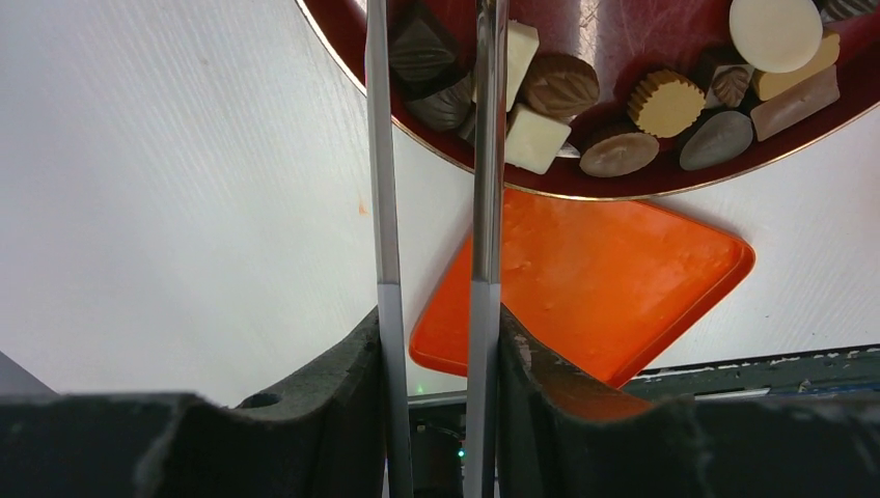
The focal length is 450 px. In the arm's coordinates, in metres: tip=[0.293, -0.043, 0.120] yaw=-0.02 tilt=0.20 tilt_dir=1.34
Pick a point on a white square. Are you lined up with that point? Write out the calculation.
White square: pixel (539, 134)
Where the gripper would land: (433, 151)
Offset right in the image ≈ 0.050 m
Offset up in the image ≈ 0.017 m
Image right, in the arm's axes = (cos(yaw), sin(yaw)) = (cos(-0.02), sin(-0.02)) = (1.000, -0.020)
Image up, in the arm's axes = (-sin(yaw), cos(yaw)) = (0.020, 1.000)
Move = offset right × image right + offset up × image up = 0.050 × (1.000, -0.020) + 0.017 × (0.020, 1.000) = (0.050, 0.016) m
Goal = tip + move = (0.293, -0.043) + (0.050, 0.016) = (0.343, -0.027) m
Distance to move = √(0.050² + 0.016²) = 0.052 m
Lined up (within 0.02 m)? 0.052 ≥ 0.02, so no
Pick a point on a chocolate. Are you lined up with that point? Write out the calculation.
Chocolate: pixel (719, 135)
Where the gripper would land: (433, 151)
Offset right in the image ≈ 0.137 m
Offset up in the image ≈ 0.016 m
Image right, in the arm's axes = (cos(yaw), sin(yaw)) = (cos(-0.02), sin(-0.02)) = (1.000, -0.020)
Image up, in the arm's axes = (-sin(yaw), cos(yaw)) = (0.020, 1.000)
Move = offset right × image right + offset up × image up = 0.137 × (1.000, -0.020) + 0.016 × (0.020, 1.000) = (0.137, 0.013) m
Goal = tip + move = (0.293, -0.043) + (0.137, 0.013) = (0.430, -0.030) m
Distance to move = √(0.137² + 0.013²) = 0.138 m
Lined up (within 0.02 m)? 0.138 ≥ 0.02, so no
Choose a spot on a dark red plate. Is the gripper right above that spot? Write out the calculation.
Dark red plate: pixel (633, 36)
Where the gripper would land: (433, 151)
Offset right in the image ≈ 0.090 m
Offset up in the image ≈ 0.056 m
Image right, in the arm's axes = (cos(yaw), sin(yaw)) = (cos(-0.02), sin(-0.02)) = (1.000, -0.020)
Image up, in the arm's axes = (-sin(yaw), cos(yaw)) = (0.020, 1.000)
Move = offset right × image right + offset up × image up = 0.090 × (1.000, -0.020) + 0.056 × (0.020, 1.000) = (0.091, 0.054) m
Goal = tip + move = (0.293, -0.043) + (0.091, 0.054) = (0.384, 0.011) m
Distance to move = √(0.091² + 0.054²) = 0.106 m
Lined up (within 0.02 m)? 0.106 ≥ 0.02, so no
